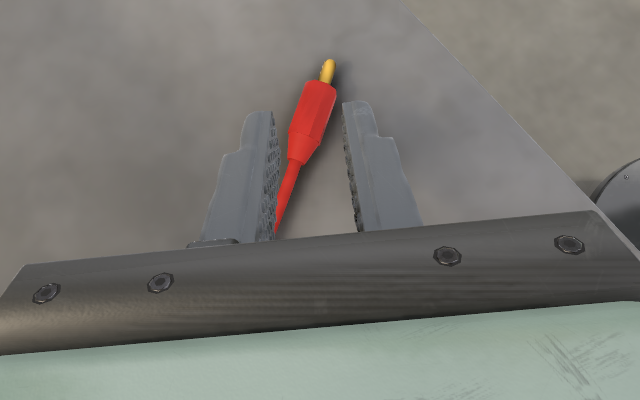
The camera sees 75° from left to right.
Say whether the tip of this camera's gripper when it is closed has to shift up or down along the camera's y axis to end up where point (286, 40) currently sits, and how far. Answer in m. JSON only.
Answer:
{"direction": "up", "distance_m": 0.058}

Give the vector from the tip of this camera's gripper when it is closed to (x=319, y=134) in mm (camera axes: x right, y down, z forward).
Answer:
(4, -4, 39)

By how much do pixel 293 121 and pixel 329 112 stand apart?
0.060ft

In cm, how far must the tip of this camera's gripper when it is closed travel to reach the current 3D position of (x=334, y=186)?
5.1

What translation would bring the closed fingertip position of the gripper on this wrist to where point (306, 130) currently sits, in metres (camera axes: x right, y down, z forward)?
(-0.002, -0.005, 0.035)

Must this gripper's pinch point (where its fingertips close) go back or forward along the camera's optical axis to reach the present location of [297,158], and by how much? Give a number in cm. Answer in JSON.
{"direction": "forward", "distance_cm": 3.6}

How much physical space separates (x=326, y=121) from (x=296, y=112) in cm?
1.5

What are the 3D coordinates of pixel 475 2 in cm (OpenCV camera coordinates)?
(42.2, -53.6, 112.8)

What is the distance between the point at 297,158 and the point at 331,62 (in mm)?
52

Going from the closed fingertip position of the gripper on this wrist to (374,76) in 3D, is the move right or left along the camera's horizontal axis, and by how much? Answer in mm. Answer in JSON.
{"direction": "right", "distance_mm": 32}

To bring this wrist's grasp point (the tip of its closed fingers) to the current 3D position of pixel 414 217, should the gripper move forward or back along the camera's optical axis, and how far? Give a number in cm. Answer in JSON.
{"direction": "back", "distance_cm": 6.2}

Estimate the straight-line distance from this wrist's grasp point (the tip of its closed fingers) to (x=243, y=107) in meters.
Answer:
0.070

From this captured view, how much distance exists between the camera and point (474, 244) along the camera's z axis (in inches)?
2.89

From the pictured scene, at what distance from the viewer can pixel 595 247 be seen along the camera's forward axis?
0.070 metres

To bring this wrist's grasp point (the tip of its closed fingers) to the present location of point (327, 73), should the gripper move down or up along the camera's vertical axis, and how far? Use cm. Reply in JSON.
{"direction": "up", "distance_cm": 3.5}

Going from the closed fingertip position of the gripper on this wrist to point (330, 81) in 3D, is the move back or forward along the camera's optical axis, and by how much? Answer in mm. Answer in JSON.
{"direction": "forward", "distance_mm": 46}

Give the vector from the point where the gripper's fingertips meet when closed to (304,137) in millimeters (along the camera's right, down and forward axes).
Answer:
(-3, -2, 35)

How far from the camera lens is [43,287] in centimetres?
7.5

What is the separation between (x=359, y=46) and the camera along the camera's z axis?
0.725ft

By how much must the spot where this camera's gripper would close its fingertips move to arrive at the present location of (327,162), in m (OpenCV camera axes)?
(0.008, 0.009, 0.048)
